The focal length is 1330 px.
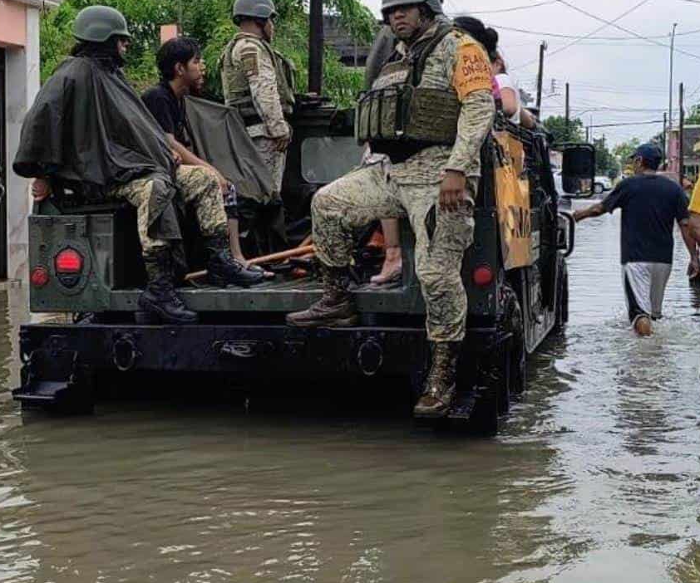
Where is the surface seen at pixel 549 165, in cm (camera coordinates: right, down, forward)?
(142, -90, 957)

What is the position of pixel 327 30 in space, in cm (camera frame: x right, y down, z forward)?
(-57, -676, 3435)

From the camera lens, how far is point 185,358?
22.2ft

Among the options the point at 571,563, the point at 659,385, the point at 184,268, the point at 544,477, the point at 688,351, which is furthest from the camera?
the point at 688,351

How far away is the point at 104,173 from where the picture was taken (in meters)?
6.91

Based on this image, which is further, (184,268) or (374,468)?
(184,268)

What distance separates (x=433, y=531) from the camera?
5054mm

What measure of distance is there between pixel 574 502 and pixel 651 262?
17.7 ft

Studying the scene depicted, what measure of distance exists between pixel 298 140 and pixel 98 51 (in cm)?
186

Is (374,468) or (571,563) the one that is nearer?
(571,563)

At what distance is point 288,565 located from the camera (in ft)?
15.1

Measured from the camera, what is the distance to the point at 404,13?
655 centimetres

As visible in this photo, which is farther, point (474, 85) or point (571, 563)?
point (474, 85)

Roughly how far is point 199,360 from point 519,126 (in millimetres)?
2561

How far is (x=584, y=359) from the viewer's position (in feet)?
32.6

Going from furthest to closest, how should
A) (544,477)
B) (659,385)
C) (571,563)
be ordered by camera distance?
(659,385), (544,477), (571,563)

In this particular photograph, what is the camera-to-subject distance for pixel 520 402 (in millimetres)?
7950

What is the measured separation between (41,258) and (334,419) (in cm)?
180

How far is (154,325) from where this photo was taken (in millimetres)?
6854

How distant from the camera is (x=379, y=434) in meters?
6.87

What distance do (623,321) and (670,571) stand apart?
7.99 meters

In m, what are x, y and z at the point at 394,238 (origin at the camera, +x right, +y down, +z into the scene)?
(0.23, -0.27, 6.91)

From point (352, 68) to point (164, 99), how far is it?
18.7m
